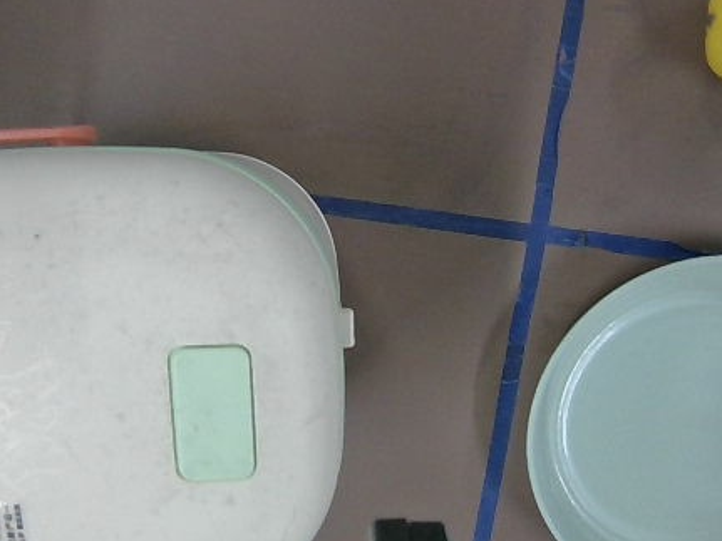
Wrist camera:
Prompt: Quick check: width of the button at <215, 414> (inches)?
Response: My estimate is 1.0 inches.

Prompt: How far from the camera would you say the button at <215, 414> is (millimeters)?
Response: I'd estimate 245 millimeters.

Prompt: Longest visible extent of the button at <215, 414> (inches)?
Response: My estimate is 1.8 inches.

